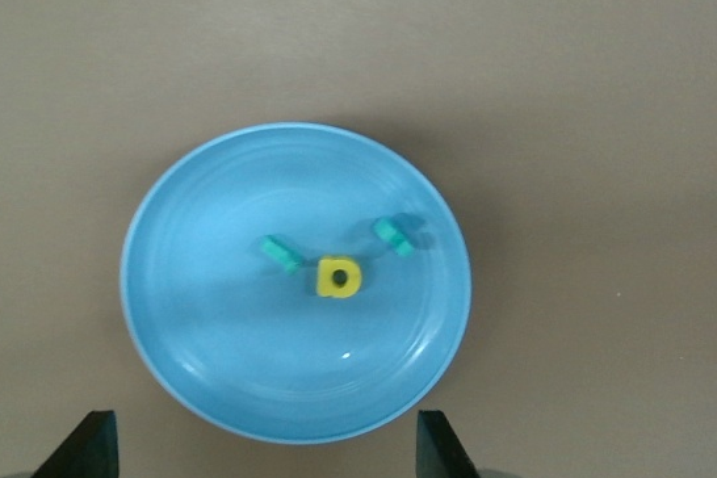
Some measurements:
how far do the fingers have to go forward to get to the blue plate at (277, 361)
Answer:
15.4 centimeters
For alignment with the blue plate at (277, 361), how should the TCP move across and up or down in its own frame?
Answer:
left 0.5 centimeters / down 3.5 centimeters
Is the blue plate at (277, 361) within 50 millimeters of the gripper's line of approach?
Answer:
yes
